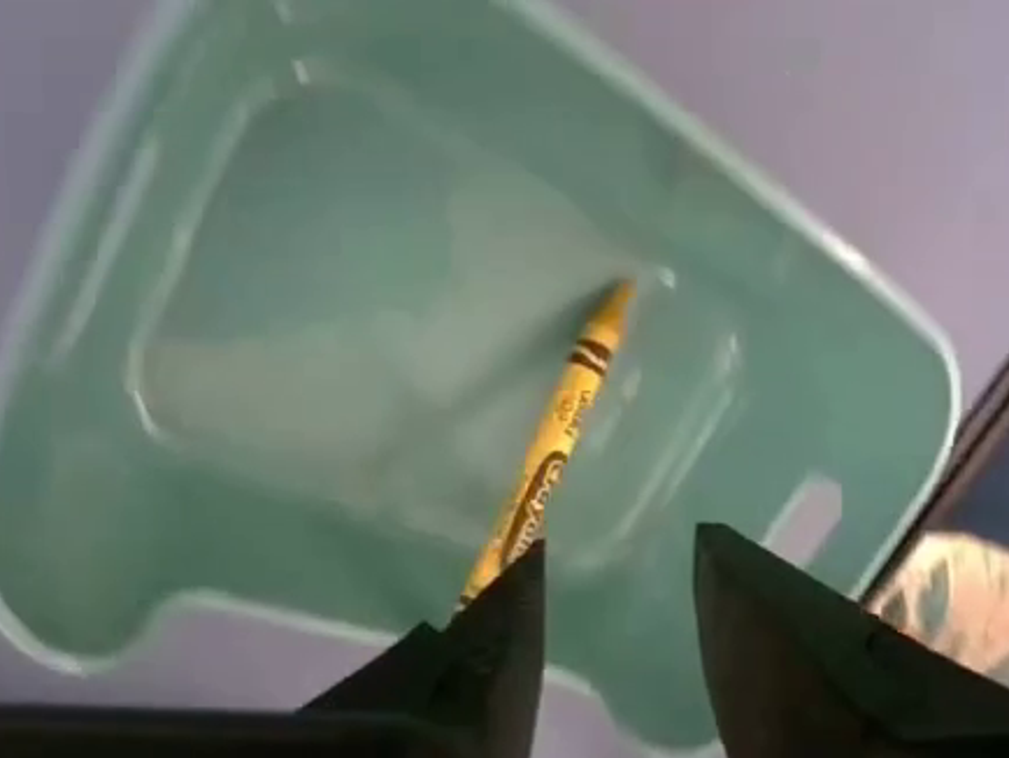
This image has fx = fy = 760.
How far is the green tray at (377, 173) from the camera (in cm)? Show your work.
Real size ≈ 17.4 cm
Edge pixels: (25, 298), (951, 424)
Apparent size = √((951 − 25)² + (424 − 298)²) = 935 px
Depth = focal length × real size / apparent size = 760 × 17.4 / 935 = 14.1 cm
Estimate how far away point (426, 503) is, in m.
0.185
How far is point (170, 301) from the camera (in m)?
0.143
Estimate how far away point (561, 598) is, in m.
0.204
